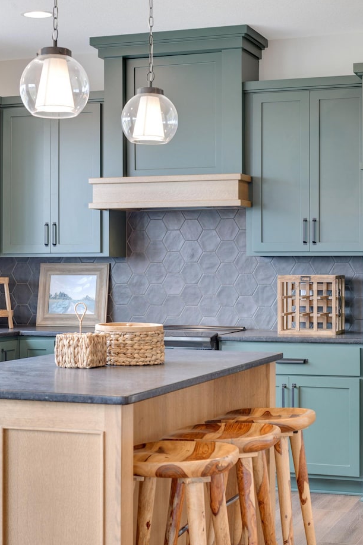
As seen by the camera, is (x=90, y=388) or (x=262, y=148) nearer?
(x=90, y=388)

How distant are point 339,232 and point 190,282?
1102 millimetres

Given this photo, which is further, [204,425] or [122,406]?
[204,425]

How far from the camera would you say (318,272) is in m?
4.99

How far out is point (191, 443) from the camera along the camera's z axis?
256cm

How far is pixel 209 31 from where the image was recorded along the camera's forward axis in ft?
15.7

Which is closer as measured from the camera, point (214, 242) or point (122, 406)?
point (122, 406)

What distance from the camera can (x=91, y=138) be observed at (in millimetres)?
5155

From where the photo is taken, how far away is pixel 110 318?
5415 mm

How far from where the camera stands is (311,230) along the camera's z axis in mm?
4738

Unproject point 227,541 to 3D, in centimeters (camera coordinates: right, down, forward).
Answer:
(15, 86, 250)

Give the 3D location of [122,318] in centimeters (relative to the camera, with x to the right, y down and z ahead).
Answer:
(-41, 32, 539)

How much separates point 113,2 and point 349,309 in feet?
7.63

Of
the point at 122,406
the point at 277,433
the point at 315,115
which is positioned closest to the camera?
the point at 122,406

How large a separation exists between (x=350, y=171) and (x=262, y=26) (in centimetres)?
104

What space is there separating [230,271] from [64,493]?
3.05 m

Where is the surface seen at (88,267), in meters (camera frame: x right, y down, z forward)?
(-0.65, -0.03, 5.45)

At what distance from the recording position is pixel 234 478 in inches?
141

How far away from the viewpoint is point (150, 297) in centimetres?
535

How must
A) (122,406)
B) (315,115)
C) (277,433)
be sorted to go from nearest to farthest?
(122,406)
(277,433)
(315,115)

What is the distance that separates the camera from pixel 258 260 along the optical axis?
5.12m

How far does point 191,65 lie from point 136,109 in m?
2.12

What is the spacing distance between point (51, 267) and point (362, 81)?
250cm
